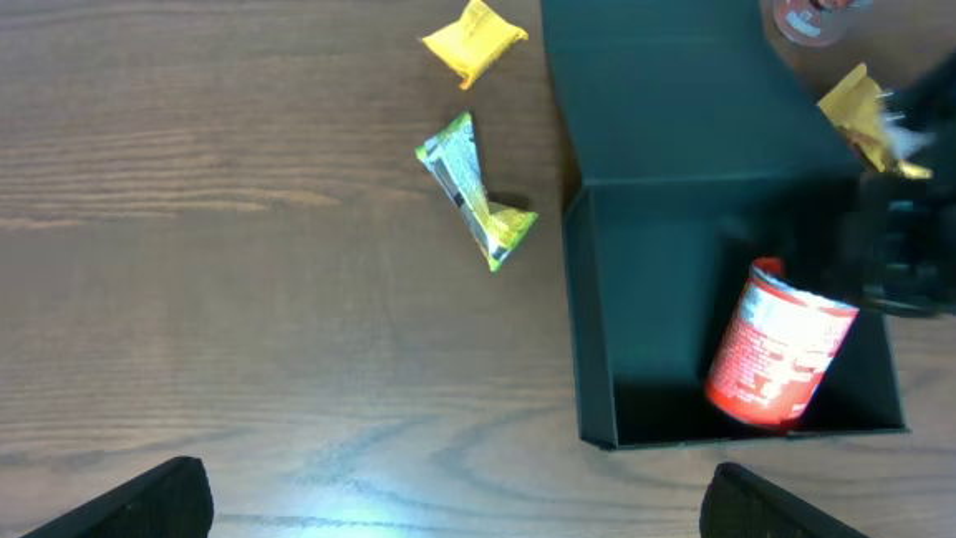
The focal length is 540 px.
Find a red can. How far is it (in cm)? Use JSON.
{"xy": [789, 325], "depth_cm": 34.6}
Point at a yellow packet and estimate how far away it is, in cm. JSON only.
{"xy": [469, 42], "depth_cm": 45.4}
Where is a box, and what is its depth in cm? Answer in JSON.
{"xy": [719, 166], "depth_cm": 37.5}
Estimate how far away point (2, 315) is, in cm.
43.8
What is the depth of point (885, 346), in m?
0.35
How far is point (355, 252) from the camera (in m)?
0.45
